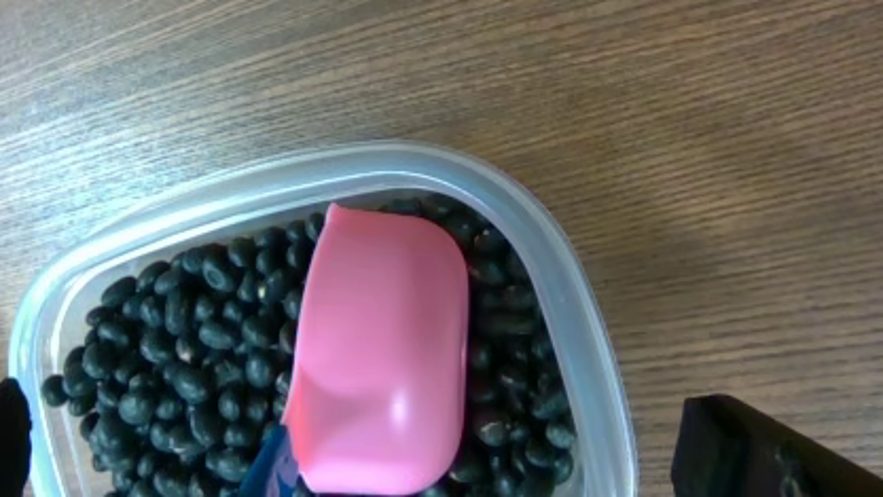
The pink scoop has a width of 42mm.
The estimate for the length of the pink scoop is 66mm.
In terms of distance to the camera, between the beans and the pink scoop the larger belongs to the beans.
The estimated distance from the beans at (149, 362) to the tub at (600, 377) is 124mm.
